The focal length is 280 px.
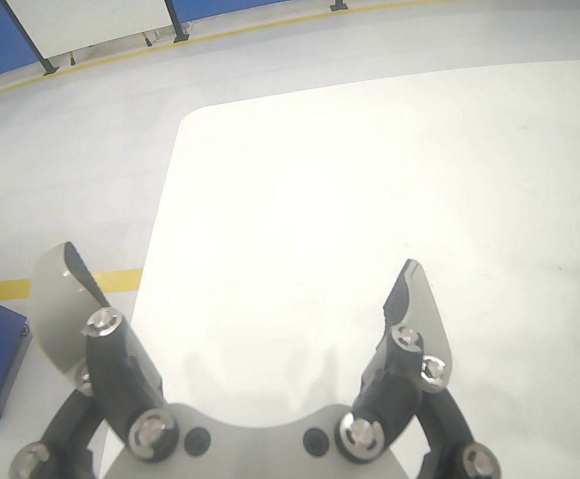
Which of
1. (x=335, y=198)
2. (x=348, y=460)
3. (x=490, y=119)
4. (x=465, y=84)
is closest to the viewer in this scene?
(x=348, y=460)

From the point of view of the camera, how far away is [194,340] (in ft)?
0.888

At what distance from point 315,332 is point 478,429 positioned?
0.474 feet

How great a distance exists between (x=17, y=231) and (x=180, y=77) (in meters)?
1.589

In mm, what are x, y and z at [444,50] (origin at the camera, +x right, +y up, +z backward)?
(1012, 1238, -1895)

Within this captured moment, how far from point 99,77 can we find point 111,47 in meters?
0.554

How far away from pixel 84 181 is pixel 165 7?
6.201ft

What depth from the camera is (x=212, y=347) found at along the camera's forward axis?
0.873 ft

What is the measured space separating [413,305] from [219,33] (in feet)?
10.214

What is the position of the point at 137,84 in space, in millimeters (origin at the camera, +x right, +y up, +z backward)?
(-1241, 1273, -2167)

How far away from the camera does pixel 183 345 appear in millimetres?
269

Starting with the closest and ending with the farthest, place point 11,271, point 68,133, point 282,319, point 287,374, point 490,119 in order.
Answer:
point 287,374
point 282,319
point 490,119
point 11,271
point 68,133

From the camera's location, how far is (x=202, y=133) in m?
0.479

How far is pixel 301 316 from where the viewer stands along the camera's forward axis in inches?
10.95

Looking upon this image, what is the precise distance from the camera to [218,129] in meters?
0.482

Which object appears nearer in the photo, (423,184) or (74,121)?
(423,184)

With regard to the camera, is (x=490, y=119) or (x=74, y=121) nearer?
(x=490, y=119)

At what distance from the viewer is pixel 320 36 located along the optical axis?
2.224 m

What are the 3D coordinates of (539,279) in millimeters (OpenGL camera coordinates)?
(241, -39, -281)

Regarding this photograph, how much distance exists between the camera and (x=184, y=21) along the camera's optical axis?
8.109 ft

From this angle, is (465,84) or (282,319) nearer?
(282,319)

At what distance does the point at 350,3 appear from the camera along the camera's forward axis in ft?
8.077
